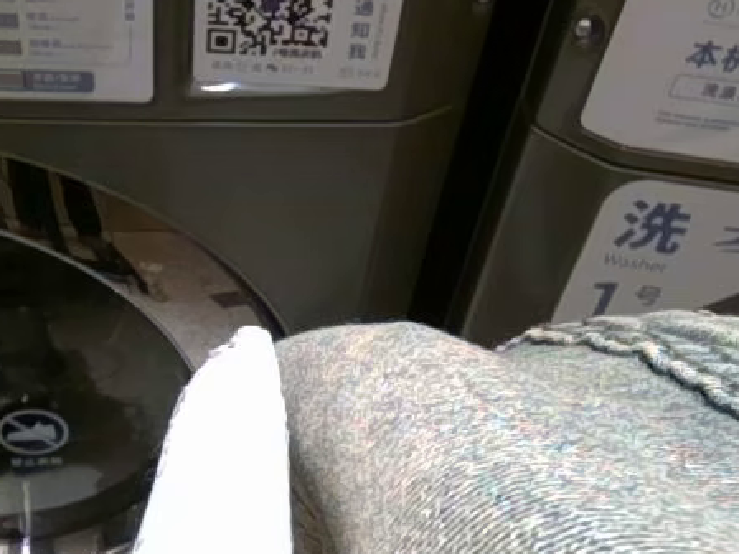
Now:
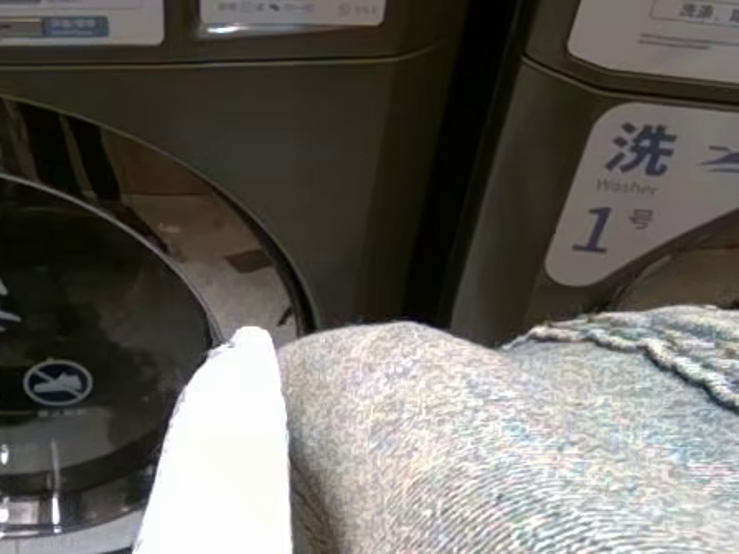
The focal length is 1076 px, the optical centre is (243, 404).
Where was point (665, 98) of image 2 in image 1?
[680, 176]
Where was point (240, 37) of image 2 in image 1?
[234, 96]
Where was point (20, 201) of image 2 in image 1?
[2, 248]
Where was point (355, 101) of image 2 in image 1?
[354, 165]
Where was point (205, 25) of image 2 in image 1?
[197, 83]
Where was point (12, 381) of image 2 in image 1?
out of view
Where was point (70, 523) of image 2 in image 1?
out of view
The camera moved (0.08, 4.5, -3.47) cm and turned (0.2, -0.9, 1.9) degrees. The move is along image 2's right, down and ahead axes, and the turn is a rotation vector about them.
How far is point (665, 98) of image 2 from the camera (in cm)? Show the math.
In image 1: (680, 176)
Lens distortion: small
With the camera's turn undone = (680, 176) rotated by (-0.2, 0.9, -1.9) degrees = (692, 164)
Parallax in y = 164 - 98 = 66 px
Pixels from centre = 164 - 404 = -240 px
Depth = (focal length * move down - pixels from centre * move ahead) / parallax = (1076 * 4.5 - (-240) * (-3.47)) / 66 = (4842 - 832.8) / 66 = 4009.2 / 66 = 60.7 cm
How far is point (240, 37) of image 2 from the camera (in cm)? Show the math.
In image 1: (234, 96)
Lens distortion: small
With the camera's turn undone = (234, 96) rotated by (-0.2, 0.9, -1.9) degrees = (241, 100)
Parallax in y = 100 - 37 = 63 px
Pixels from centre = 100 - 404 = -304 px
Depth = (focal length * move down - pixels from centre * move ahead) / parallax = (1076 * 4.5 - (-304) * (-3.47)) / 63 = (4842 - 1054.88) / 63 = 3787.12 / 63 = 60.1 cm
